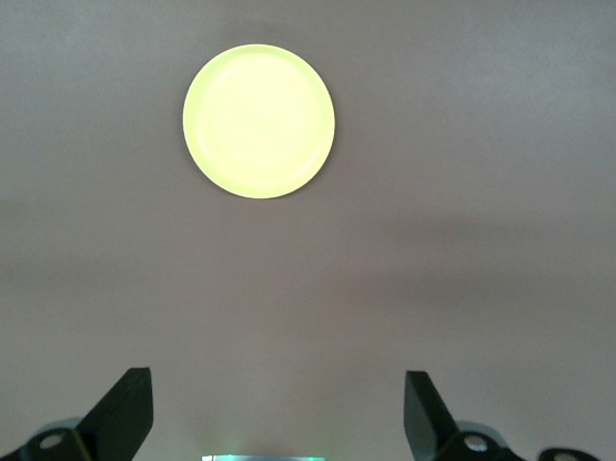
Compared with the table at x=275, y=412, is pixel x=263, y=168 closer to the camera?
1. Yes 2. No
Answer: 1
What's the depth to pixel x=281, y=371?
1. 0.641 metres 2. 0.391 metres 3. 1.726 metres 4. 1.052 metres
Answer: 1
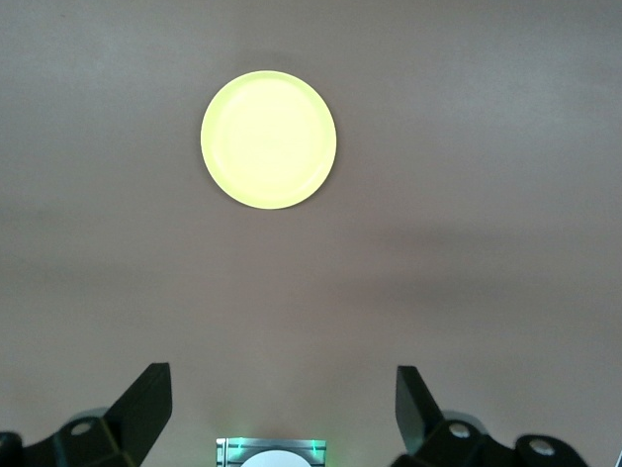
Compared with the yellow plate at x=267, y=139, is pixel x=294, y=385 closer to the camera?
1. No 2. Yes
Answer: 1
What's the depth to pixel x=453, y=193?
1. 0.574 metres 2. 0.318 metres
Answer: 1
